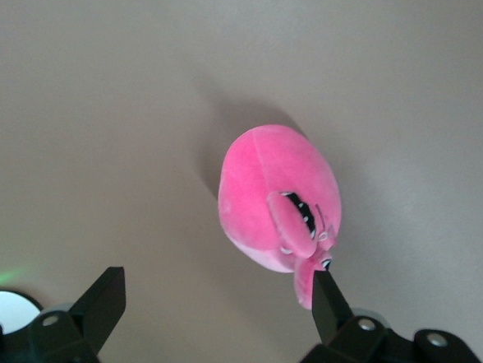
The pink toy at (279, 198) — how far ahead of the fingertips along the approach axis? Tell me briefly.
The approach-axis offset between the TCP and the pink toy at (279, 198) is 13 centimeters.
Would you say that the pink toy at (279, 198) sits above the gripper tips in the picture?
Yep.
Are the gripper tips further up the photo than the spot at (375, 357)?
Yep.
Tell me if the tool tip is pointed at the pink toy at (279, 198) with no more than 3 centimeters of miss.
Nope.
